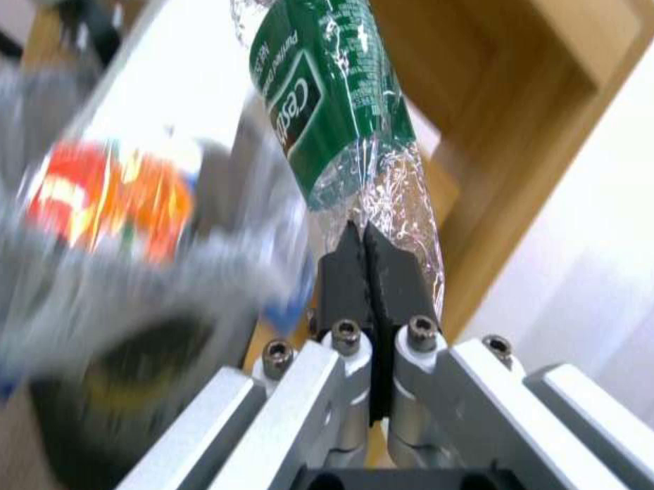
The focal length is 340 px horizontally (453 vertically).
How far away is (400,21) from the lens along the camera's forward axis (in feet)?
2.455

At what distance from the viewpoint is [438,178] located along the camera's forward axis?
555 mm

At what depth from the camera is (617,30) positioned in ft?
1.600

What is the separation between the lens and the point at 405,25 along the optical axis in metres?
0.750

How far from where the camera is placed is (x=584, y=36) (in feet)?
1.575

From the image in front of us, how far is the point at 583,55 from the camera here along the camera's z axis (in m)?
0.492
